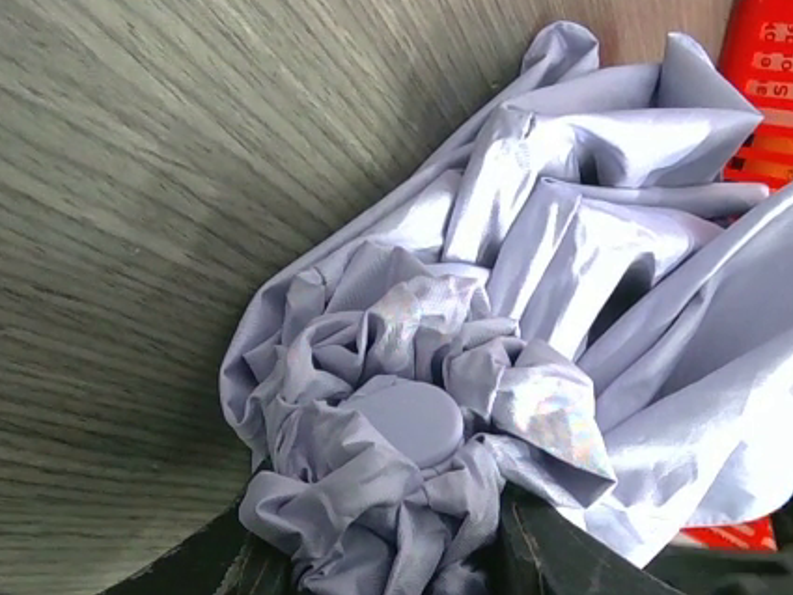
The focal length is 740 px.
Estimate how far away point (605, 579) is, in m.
0.082
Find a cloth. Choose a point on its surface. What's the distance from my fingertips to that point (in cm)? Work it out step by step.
Where the fingertips would meet: pixel (395, 472), depth ≈ 14.9 cm
Cloth: pixel (640, 359), depth ≈ 16.5 cm
Forward = object depth - fingertip depth = 16.5 - 14.9 = 1.6 cm
Right of the fingertips ≈ 5.5 cm
Down from the fingertips ≈ -2.4 cm
Straight-line distance = √(forward² + right² + down²) = √(1.6² + 5.5² + (-2.4)²) = 6.2 cm
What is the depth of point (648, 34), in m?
0.289
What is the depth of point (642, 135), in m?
0.168
